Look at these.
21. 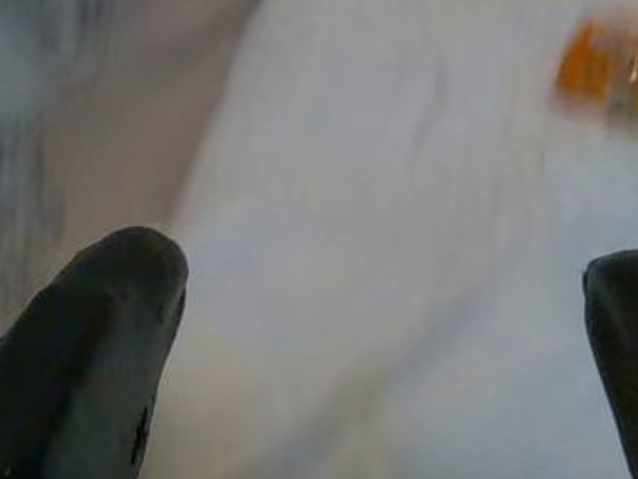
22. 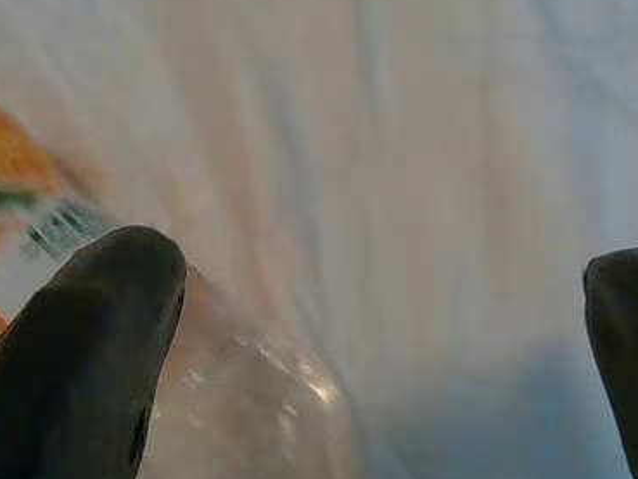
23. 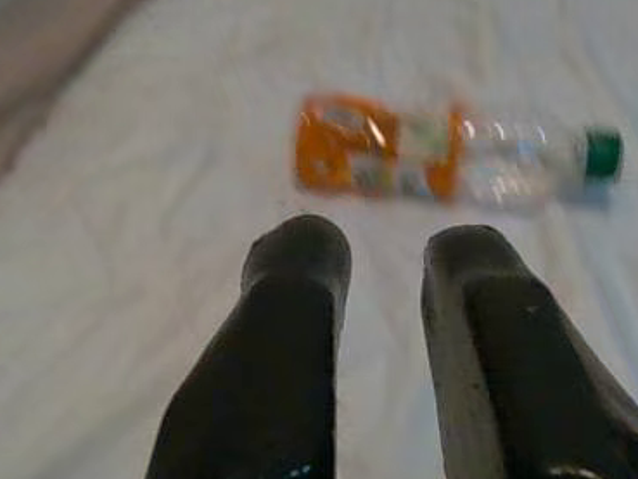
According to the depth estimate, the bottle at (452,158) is 0.40 metres from the camera.
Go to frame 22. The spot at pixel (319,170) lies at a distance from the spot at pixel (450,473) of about 0.10 metres.
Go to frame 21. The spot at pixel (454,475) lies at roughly 0.33 metres from the camera.
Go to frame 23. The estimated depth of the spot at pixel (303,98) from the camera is 0.53 metres.
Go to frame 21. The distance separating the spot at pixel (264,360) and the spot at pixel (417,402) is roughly 0.07 metres.
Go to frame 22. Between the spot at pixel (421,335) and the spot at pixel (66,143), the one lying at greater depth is the spot at pixel (66,143).
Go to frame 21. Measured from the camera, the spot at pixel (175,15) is 0.46 metres away.
